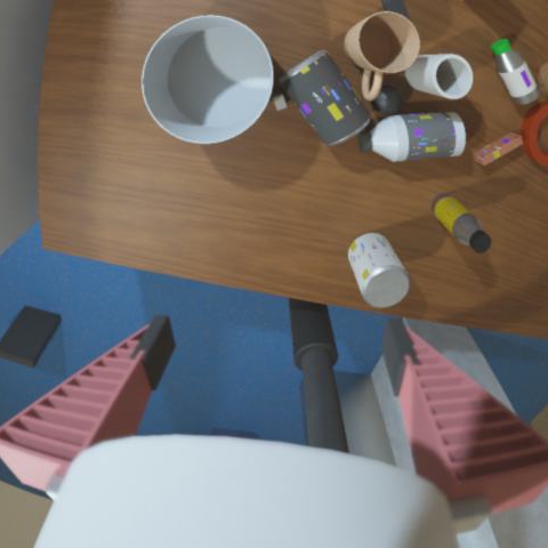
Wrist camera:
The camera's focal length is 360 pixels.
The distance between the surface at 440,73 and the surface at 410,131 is 11.5 cm.
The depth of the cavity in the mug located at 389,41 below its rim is 9.3 cm.
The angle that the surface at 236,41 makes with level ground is 0°.
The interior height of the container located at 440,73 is 9.3 cm.
